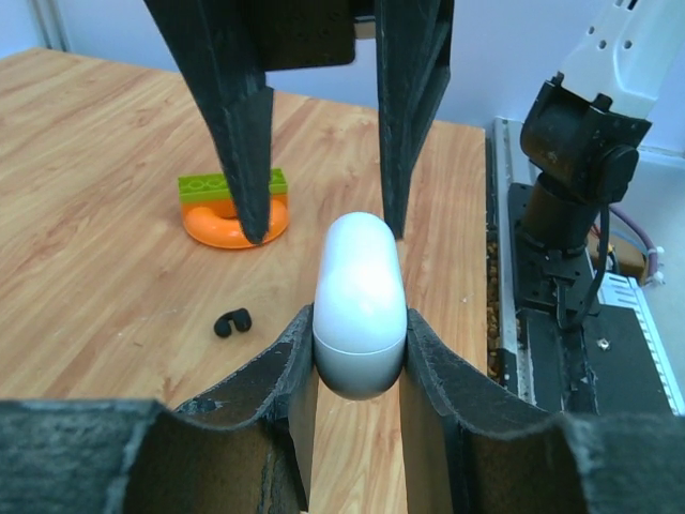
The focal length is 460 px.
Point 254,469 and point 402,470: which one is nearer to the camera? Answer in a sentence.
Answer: Point 254,469 is closer to the camera.
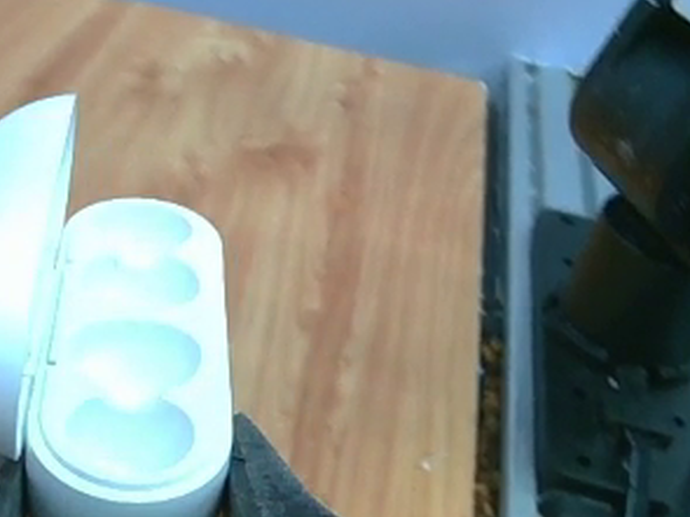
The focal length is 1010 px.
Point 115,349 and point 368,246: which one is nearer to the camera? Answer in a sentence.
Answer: Point 115,349 is closer to the camera.
